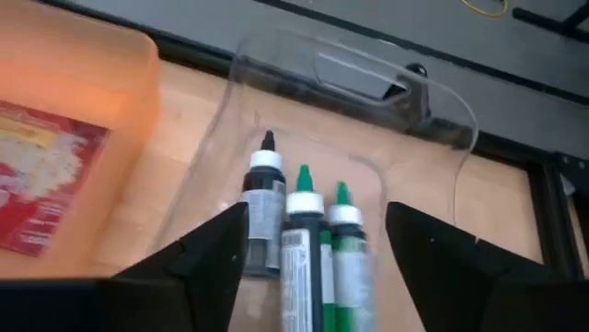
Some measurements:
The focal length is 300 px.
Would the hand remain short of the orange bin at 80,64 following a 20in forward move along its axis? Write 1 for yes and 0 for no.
0
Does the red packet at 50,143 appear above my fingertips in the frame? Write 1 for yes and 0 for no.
1.
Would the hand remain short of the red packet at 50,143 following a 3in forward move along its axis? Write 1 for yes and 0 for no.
1
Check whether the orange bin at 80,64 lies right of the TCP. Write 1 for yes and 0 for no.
0
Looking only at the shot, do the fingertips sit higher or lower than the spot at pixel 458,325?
In the shot, the fingertips appear higher than the spot at pixel 458,325.
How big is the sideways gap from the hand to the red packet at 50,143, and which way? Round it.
My estimate is 8in left.
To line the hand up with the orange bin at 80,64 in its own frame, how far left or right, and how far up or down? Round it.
The gripper should go 8in left and 2in up.
